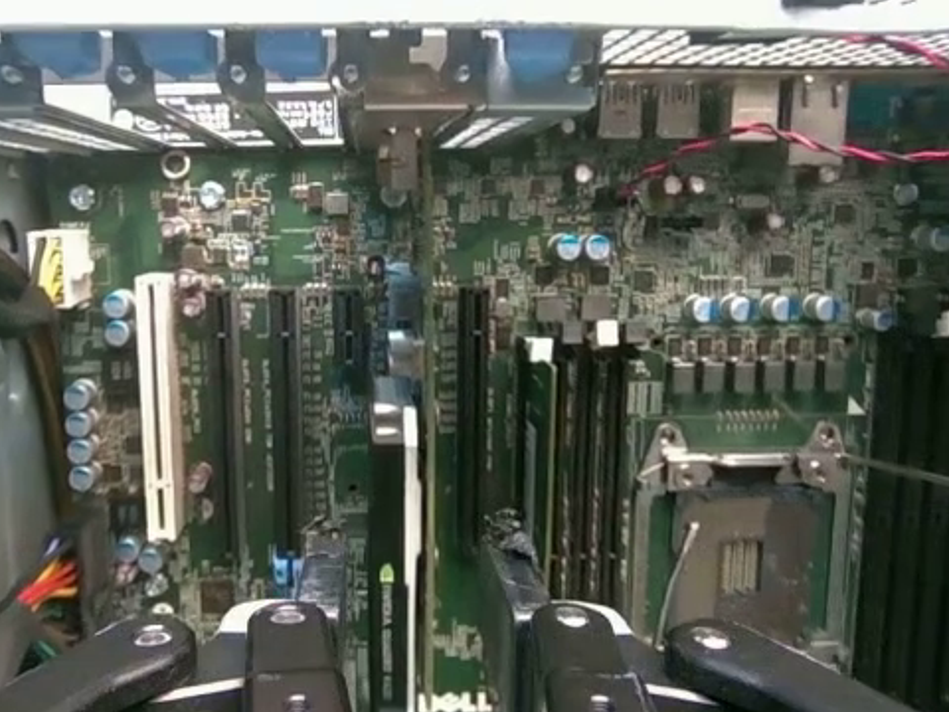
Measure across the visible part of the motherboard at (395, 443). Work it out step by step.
Real span ≈ 27.2 cm
Endpoints: (74, 486), (873, 381)
Span in the image = √((873 − 74)² + (486 − 381)²) = 806 px
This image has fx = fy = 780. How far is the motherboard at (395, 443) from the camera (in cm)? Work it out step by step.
Depth = focal length × real span / span in the image = 780 × 27.2 / 806 = 26.3 cm
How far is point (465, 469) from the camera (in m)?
0.263
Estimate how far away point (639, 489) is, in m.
0.265
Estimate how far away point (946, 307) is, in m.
0.258
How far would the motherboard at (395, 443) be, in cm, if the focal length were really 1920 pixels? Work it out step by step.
Depth = focal length × real span / span in the image = 1920 × 27.2 / 806 = 64.8 cm
